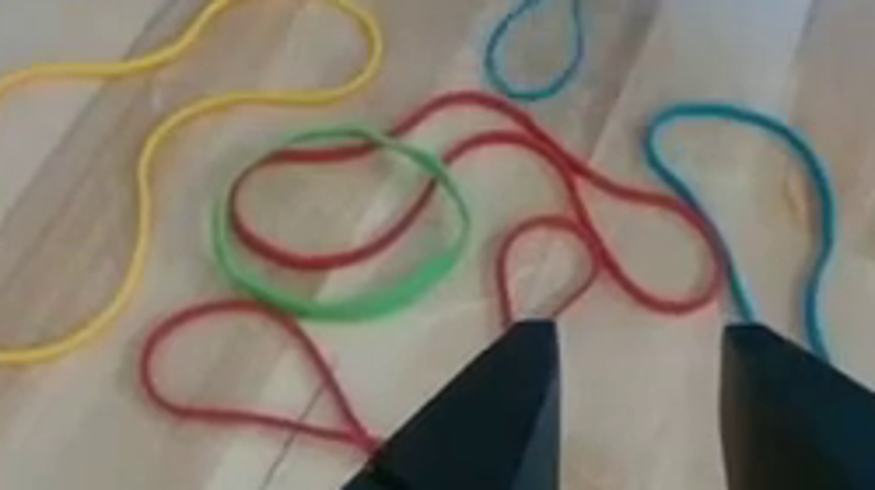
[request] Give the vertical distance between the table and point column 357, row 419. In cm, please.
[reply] Its height is 0.0 centimeters.
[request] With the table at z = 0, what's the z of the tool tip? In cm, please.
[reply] The drop is 15.3 centimeters.
